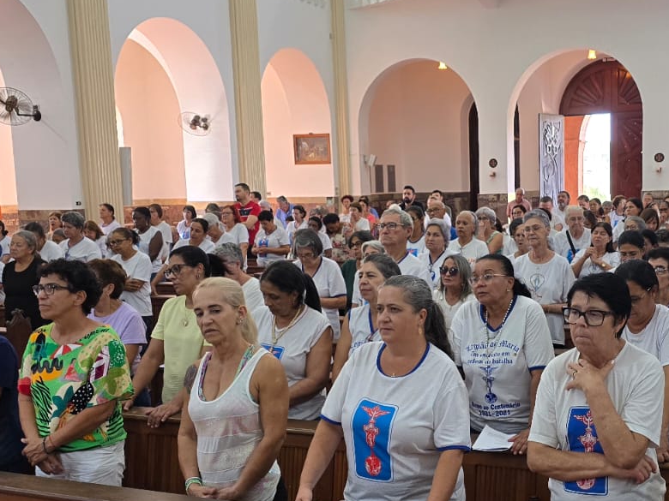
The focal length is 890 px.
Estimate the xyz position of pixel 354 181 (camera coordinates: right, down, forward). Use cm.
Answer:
(43, -136, 1800)

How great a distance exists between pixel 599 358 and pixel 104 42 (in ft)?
36.2

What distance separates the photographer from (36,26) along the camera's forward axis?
11.8 meters

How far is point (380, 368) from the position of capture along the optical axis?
3.06 metres

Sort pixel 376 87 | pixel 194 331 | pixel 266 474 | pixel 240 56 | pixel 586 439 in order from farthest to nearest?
pixel 376 87
pixel 240 56
pixel 194 331
pixel 266 474
pixel 586 439

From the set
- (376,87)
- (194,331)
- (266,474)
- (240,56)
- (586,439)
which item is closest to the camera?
(586,439)

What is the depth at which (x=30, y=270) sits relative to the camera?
687 cm

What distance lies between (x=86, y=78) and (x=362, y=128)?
6792 millimetres

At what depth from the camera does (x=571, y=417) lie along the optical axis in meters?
2.73

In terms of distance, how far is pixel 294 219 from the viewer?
1342 cm

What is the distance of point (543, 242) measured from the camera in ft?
19.9

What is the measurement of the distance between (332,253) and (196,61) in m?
7.30

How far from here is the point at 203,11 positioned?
14.6 m

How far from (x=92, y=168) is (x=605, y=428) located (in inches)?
424

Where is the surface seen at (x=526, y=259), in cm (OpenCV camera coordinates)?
(134, 6, 613)

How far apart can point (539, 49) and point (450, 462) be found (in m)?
14.5

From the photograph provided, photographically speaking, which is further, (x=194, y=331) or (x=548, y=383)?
(x=194, y=331)

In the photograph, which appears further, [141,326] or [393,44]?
[393,44]

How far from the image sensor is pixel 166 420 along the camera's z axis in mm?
4292

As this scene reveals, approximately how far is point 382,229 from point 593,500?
3597 millimetres

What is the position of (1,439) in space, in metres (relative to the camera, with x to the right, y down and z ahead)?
(-1.39, 0.80, 3.97)

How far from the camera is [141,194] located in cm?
1850

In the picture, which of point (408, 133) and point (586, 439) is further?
point (408, 133)
